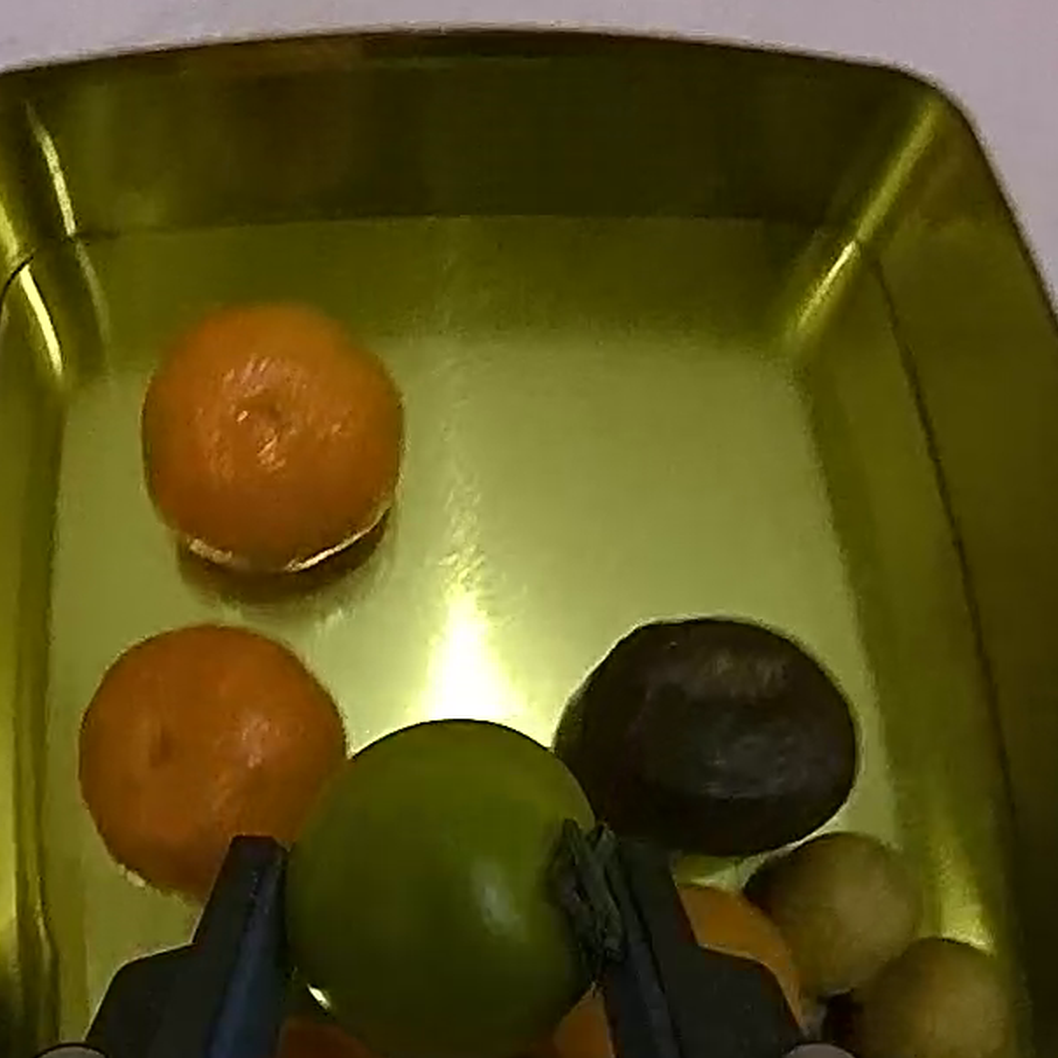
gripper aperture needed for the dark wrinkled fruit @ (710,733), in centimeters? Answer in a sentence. To fit around the dark wrinkled fruit @ (710,733), the fingers should spread 4 cm.
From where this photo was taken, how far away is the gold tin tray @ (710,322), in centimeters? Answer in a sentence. The gold tin tray @ (710,322) lies at roughly 20 cm from the camera.
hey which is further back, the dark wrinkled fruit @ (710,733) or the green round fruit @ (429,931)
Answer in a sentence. Of the dark wrinkled fruit @ (710,733) and the green round fruit @ (429,931), the one with the larger depth is the dark wrinkled fruit.
